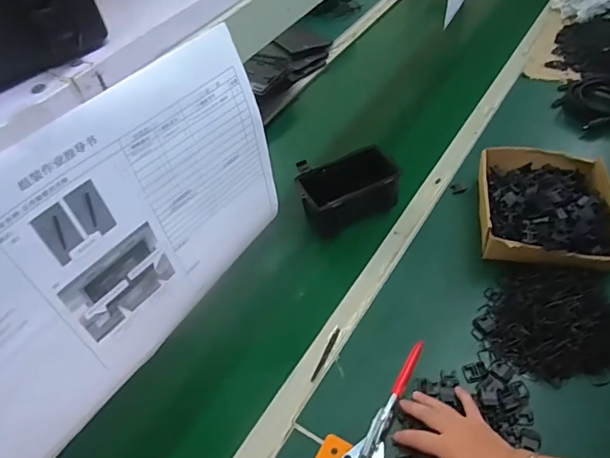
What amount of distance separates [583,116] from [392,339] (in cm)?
62.4

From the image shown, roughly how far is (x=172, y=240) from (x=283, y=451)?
38.6cm

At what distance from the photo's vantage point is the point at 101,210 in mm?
308

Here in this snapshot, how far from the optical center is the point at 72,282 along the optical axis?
0.310 metres

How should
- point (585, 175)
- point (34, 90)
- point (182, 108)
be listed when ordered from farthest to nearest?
point (585, 175), point (182, 108), point (34, 90)

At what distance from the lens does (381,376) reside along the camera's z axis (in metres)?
0.655

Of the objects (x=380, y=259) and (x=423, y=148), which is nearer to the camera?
(x=380, y=259)

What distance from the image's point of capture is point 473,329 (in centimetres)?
68.4

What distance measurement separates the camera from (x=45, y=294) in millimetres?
298

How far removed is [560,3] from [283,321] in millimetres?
1042

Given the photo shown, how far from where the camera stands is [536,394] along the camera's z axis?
618mm

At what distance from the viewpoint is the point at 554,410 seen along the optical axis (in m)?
0.601

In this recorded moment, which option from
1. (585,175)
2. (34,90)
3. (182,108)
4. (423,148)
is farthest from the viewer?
(423,148)

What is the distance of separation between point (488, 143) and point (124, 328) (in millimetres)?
789

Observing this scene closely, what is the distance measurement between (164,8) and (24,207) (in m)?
0.152

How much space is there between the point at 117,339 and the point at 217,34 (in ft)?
0.750

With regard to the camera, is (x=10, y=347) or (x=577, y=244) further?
(x=577, y=244)

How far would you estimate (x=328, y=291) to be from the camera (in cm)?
77.9

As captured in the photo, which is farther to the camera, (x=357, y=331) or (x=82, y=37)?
(x=357, y=331)

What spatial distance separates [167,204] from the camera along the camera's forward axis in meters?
0.348

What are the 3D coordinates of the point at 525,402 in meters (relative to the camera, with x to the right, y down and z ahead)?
(0.289, 0.227, 0.608)

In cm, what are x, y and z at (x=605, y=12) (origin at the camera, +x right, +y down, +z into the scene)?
(71.4, -51.4, 109.8)

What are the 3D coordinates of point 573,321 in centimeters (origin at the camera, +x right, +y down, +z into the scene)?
(36.1, 12.3, 62.1)
